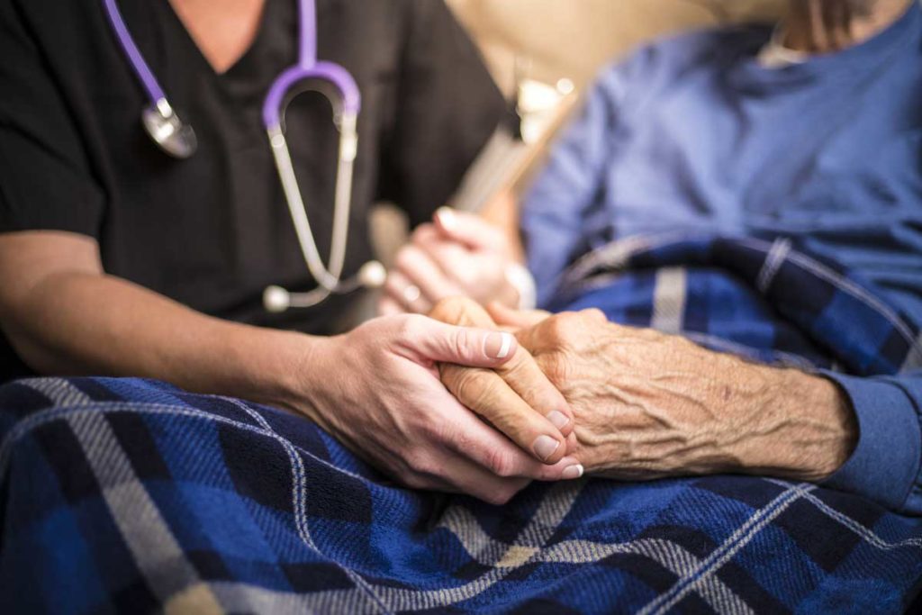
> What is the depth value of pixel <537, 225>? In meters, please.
1.355
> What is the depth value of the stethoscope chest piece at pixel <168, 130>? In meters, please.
1.001
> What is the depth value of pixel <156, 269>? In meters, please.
1.087
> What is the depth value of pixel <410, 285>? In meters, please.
1.153
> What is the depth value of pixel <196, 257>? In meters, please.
1.103
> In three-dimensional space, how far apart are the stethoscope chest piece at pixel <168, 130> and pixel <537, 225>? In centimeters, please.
56.0
